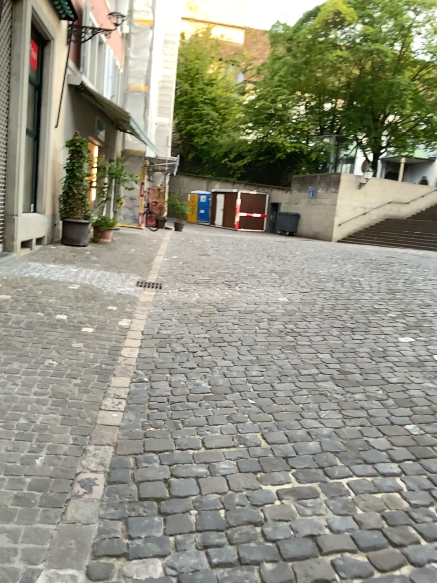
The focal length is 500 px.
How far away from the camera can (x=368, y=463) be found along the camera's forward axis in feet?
8.97

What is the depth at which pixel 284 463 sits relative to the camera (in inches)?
106

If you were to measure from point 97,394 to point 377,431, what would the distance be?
1853mm

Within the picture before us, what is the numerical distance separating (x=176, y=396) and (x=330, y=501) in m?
1.40

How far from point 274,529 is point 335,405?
1.40 meters

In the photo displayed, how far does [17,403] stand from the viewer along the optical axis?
3111mm

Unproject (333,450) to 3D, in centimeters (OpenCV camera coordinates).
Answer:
(66, 92, 287)

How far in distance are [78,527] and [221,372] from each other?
1.95m

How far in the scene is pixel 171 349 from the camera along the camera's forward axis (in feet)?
14.6

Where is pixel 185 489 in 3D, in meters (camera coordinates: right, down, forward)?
(-0.16, 0.98, 2.45)

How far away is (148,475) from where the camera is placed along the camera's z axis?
100 inches

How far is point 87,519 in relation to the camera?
7.20 ft

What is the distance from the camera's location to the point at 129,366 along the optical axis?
3952mm

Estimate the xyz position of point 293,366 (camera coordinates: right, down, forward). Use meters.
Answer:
(0.63, 0.63, 4.19)

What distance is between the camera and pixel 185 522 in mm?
2228

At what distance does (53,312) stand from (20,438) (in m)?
2.41

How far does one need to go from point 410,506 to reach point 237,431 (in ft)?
3.45

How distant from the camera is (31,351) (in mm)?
3951
